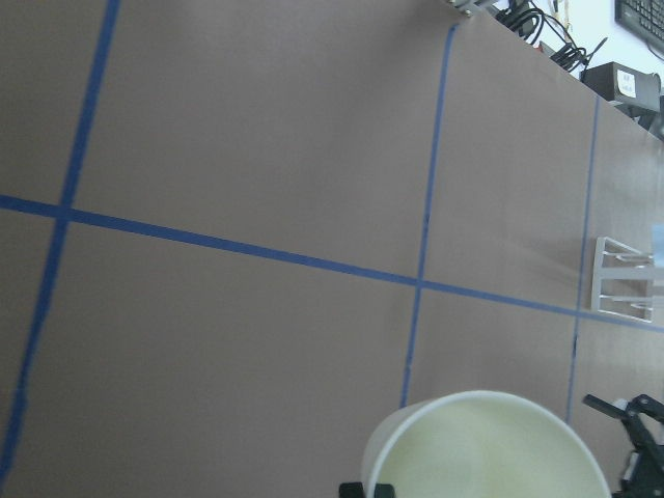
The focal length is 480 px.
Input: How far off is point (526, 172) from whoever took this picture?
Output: Roughly 29.8 inches from the viewpoint.
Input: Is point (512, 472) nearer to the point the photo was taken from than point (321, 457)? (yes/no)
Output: yes
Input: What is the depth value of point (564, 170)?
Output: Point (564, 170) sits about 32.6 inches away.
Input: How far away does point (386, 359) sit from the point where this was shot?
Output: It's about 22.8 inches away.
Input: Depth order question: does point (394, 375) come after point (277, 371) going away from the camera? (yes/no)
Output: yes
